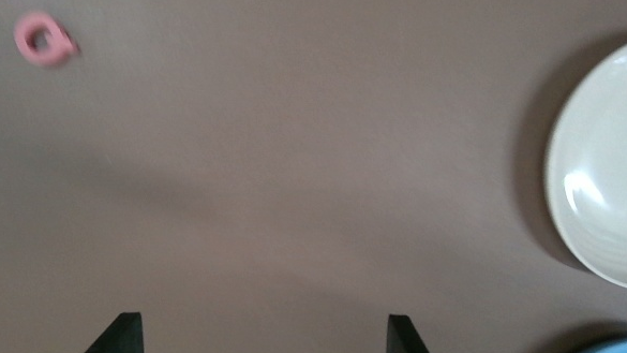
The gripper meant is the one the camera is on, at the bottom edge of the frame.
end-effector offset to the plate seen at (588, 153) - right 24.3cm / up 6.9cm / forward 16.4cm
